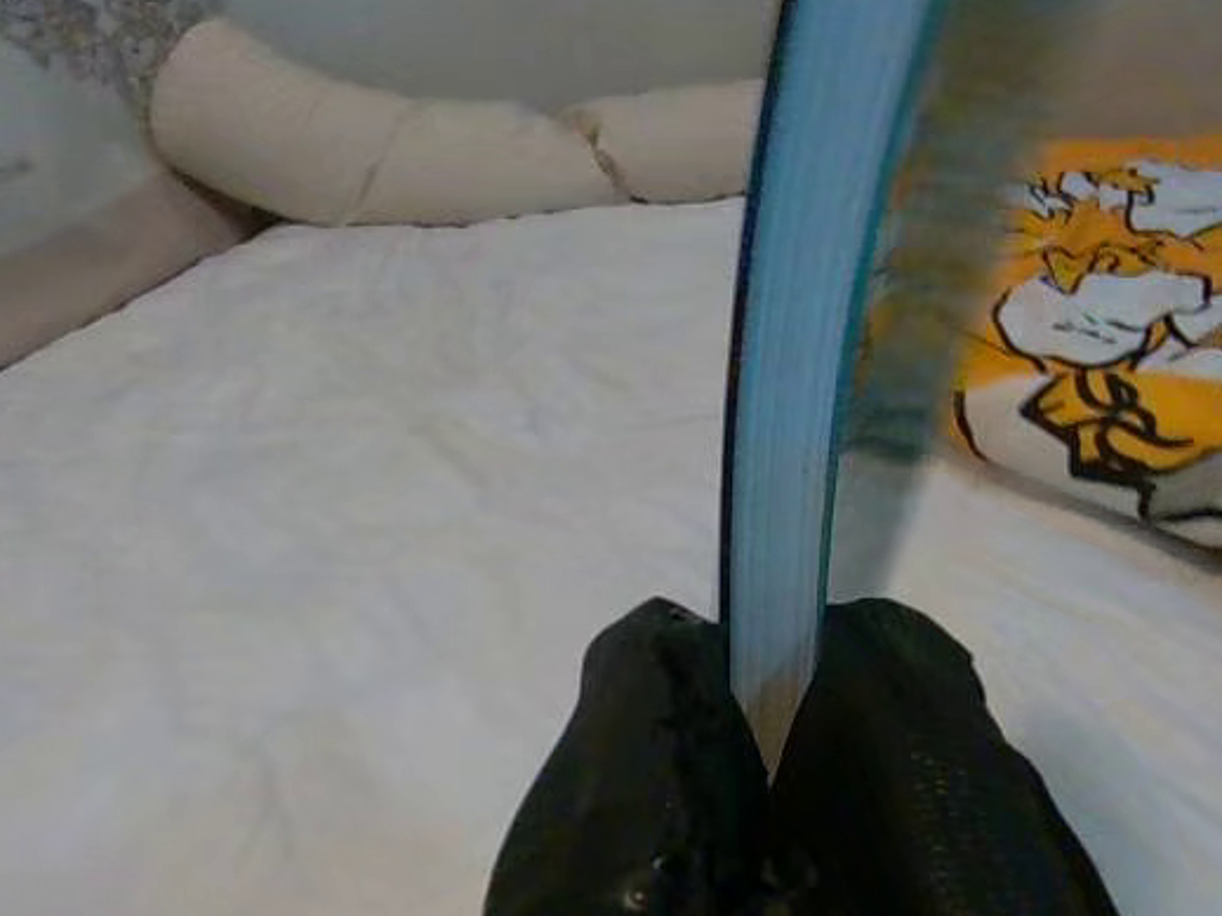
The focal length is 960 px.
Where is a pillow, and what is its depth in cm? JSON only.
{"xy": [321, 147], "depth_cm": 101.9}
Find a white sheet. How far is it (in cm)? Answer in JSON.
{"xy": [290, 538], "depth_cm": 51.1}
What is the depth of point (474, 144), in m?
1.024
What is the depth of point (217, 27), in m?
1.026
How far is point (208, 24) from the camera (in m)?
1.024
